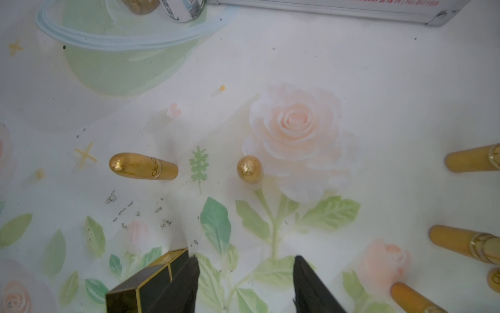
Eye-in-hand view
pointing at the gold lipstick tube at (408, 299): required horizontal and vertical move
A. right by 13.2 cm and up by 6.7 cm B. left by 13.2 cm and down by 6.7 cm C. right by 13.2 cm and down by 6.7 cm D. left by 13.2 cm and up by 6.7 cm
C.
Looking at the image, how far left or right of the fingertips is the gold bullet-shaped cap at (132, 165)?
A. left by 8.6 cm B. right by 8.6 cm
A.
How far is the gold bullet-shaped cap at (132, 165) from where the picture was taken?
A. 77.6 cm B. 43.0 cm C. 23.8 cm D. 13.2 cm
D.
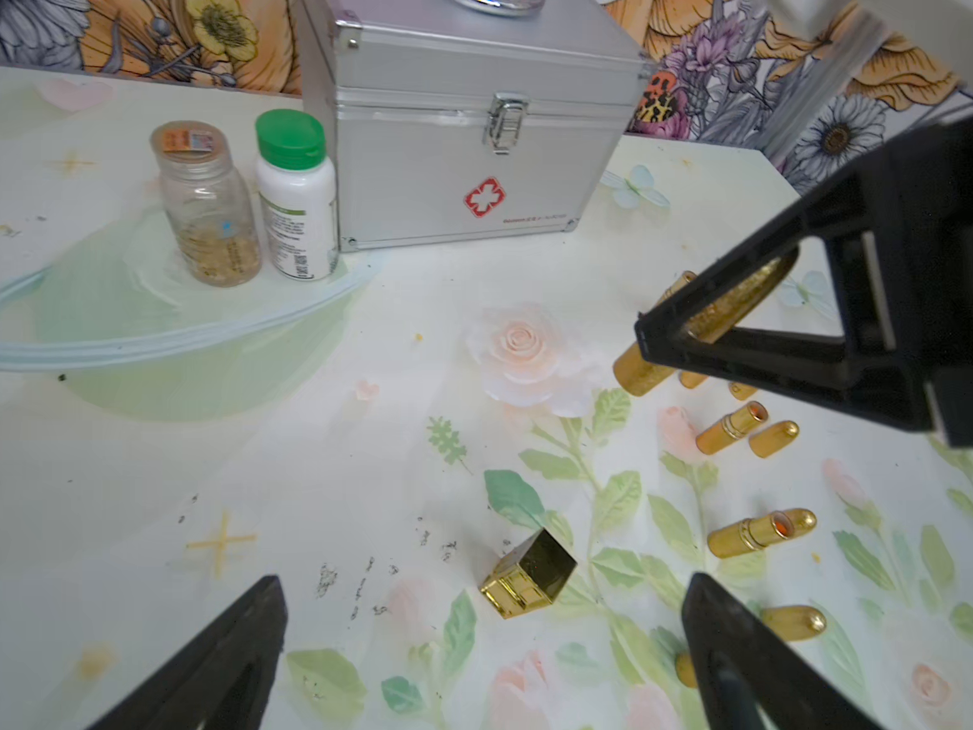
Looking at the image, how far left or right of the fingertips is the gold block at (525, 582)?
right by 1.7 cm
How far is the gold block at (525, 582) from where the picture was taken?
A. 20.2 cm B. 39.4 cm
A.
